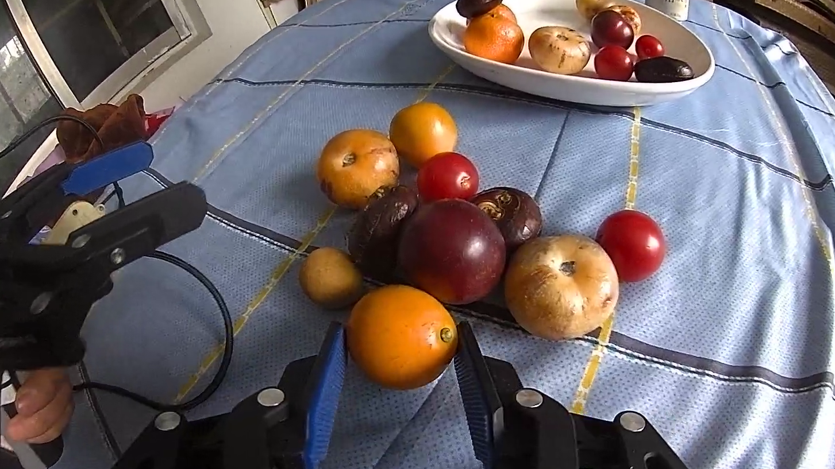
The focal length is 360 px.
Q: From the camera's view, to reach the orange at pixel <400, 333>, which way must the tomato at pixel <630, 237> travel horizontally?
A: left
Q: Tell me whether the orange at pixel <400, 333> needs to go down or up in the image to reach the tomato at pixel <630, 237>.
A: up
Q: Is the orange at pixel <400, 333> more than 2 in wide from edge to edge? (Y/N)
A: N
